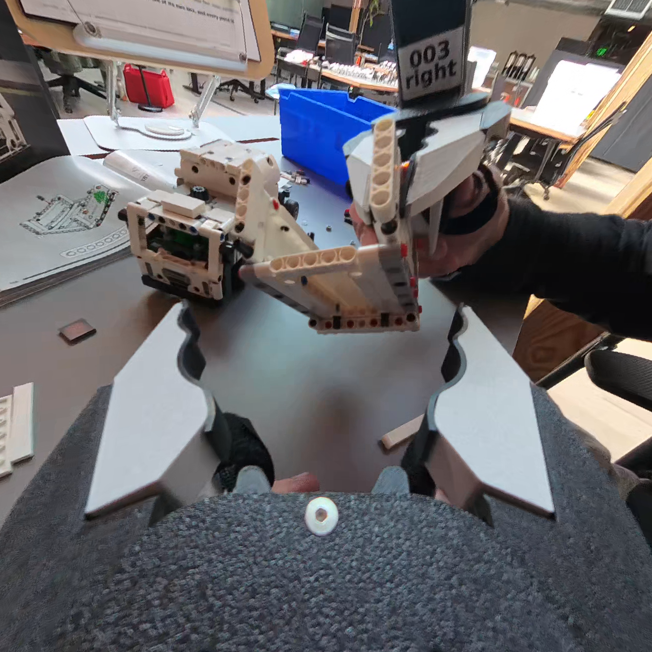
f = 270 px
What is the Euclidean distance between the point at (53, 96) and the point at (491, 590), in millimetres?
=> 4260 mm
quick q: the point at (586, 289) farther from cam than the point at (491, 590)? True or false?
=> true
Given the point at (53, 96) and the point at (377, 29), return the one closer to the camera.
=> the point at (53, 96)
